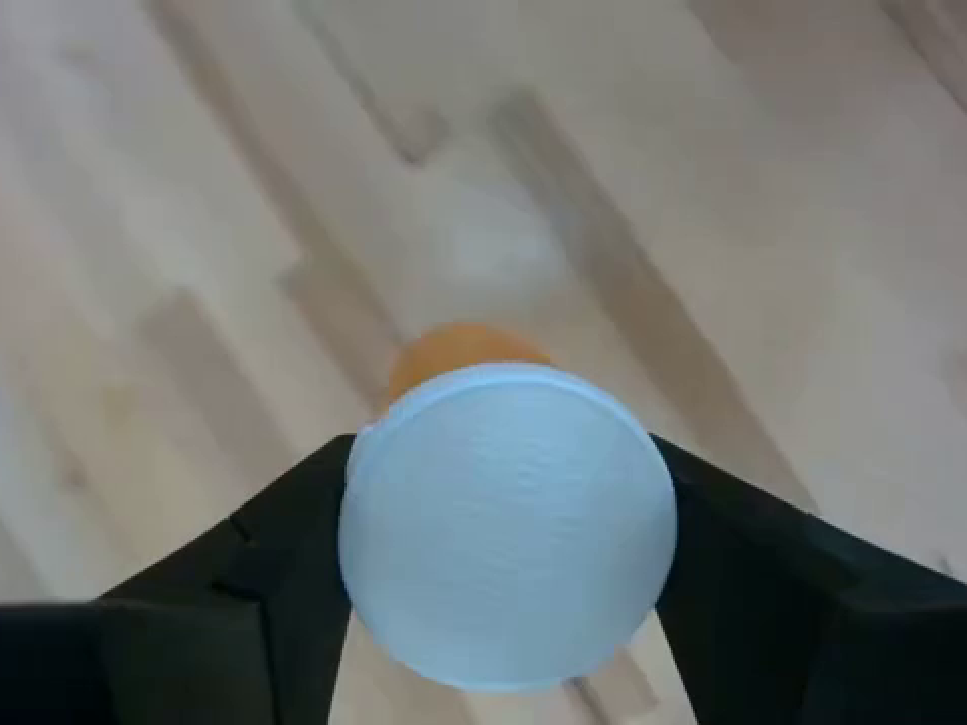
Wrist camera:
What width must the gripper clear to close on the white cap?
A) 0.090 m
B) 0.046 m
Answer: B
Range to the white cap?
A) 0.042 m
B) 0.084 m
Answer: B
